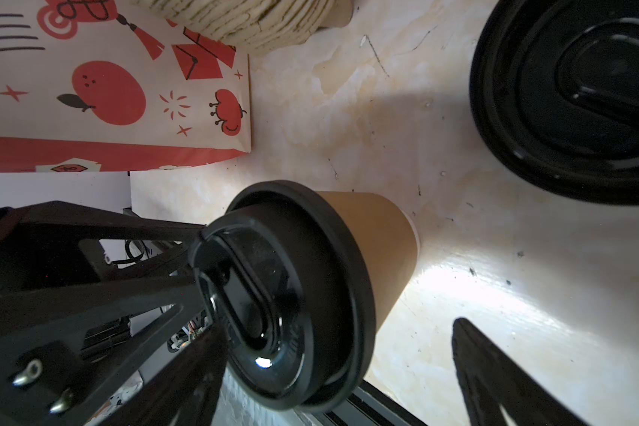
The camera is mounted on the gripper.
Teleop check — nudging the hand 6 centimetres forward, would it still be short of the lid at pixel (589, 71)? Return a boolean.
false

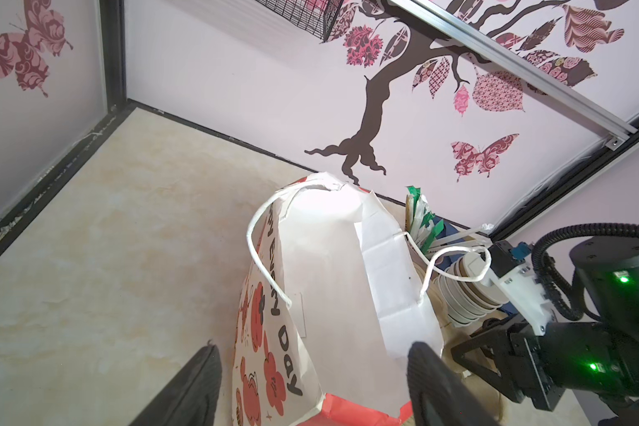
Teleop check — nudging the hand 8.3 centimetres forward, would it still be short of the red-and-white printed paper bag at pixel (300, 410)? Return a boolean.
false

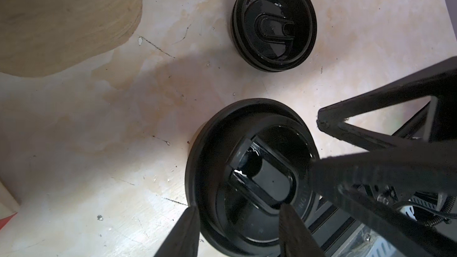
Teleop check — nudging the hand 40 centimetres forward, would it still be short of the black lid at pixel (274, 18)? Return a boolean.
false

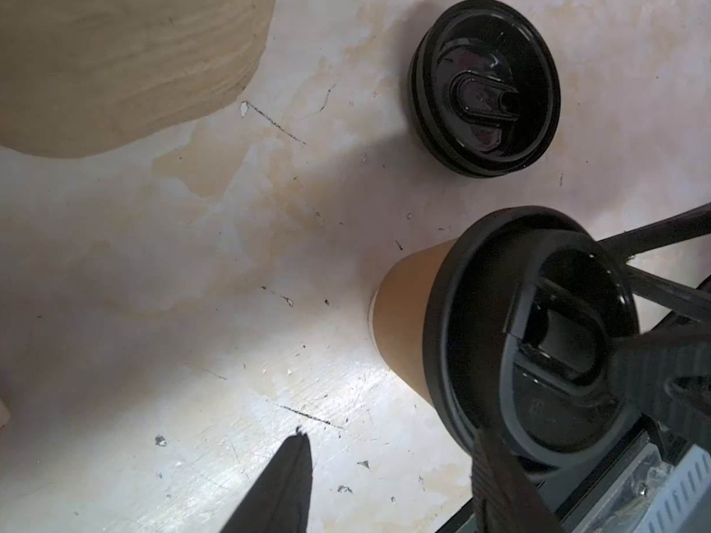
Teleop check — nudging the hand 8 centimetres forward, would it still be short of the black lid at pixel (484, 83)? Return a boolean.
true

